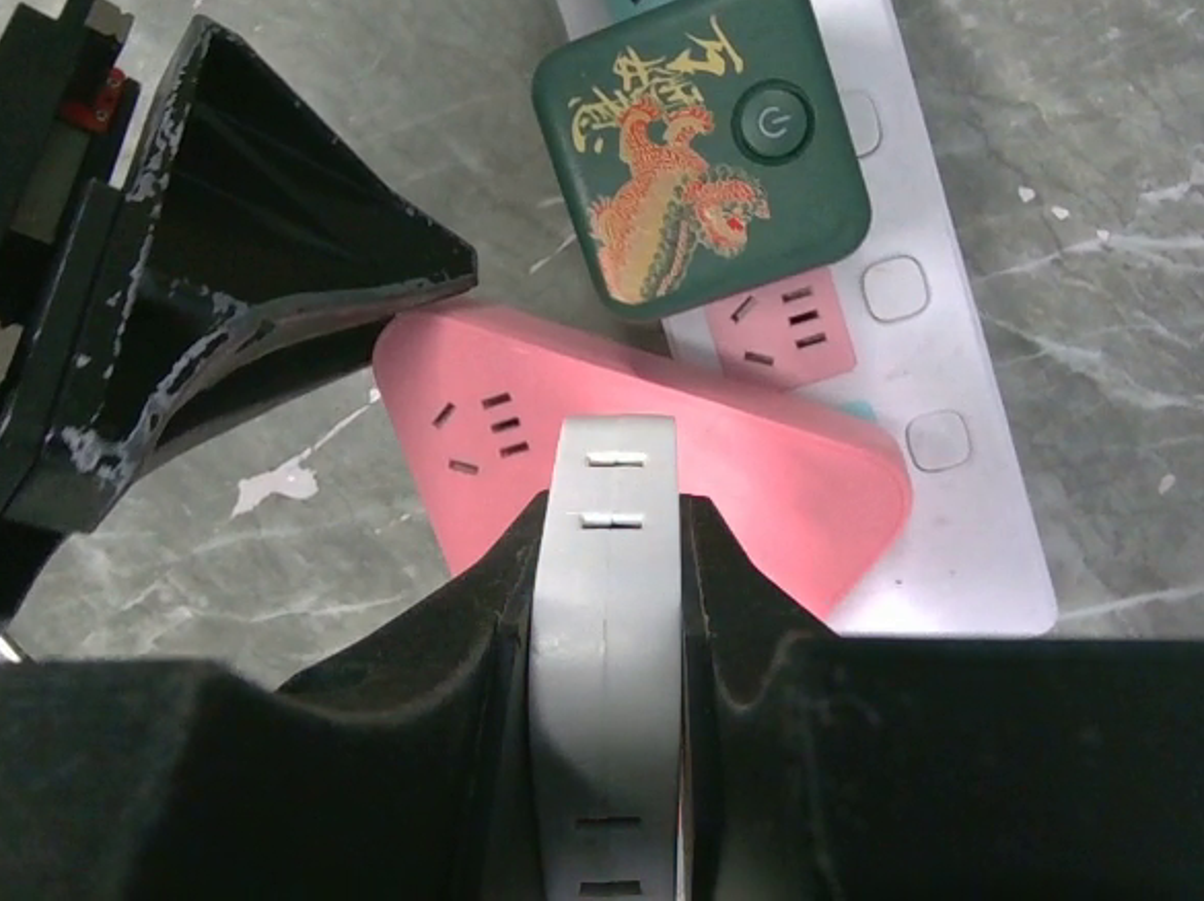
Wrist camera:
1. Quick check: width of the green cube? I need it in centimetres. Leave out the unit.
5.5
